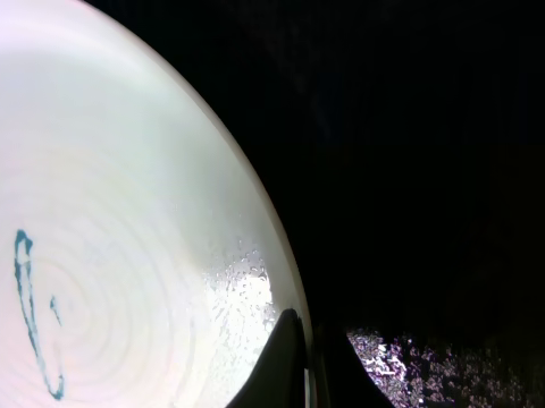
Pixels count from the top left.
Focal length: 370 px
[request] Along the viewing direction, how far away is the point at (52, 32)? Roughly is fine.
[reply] Close to 0.10 metres.
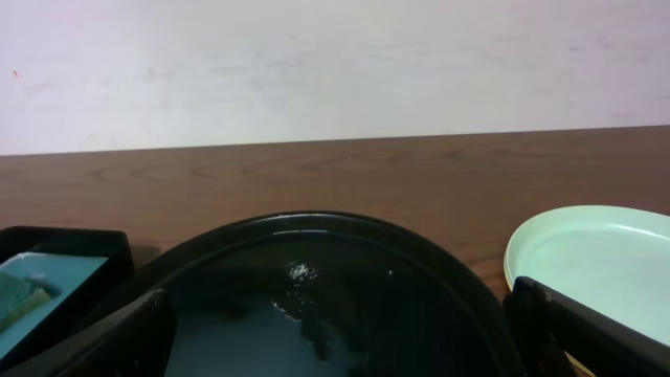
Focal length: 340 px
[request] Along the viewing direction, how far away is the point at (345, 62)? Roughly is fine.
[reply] Close to 0.55 metres.
